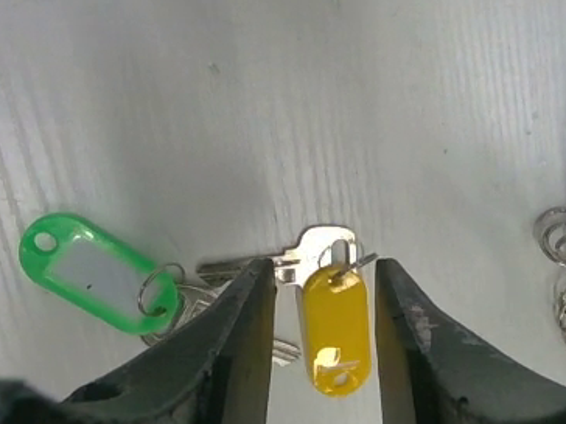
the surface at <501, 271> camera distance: 22.1 centimetres.
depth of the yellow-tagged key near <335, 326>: 20.4 centimetres.
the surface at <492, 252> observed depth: 21.8 centimetres.
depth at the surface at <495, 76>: 20.3 centimetres.
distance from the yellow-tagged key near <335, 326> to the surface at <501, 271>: 6.8 centimetres.
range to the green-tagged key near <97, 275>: 18.3 centimetres.
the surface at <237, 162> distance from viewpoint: 18.7 centimetres.
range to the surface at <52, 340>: 18.5 centimetres.
